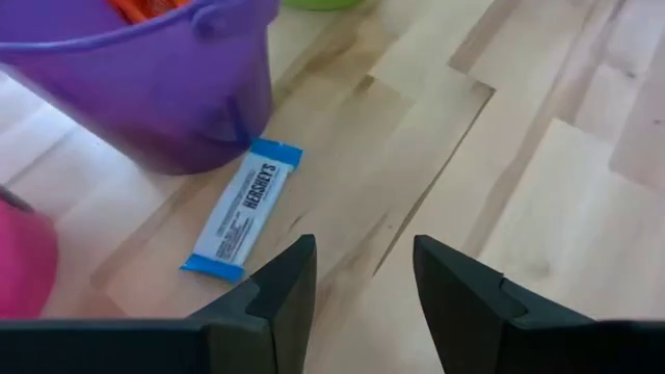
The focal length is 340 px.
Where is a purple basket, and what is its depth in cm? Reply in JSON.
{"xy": [156, 84], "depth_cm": 13.8}
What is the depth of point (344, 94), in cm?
24.7
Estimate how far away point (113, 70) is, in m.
0.122
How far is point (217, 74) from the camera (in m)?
0.153
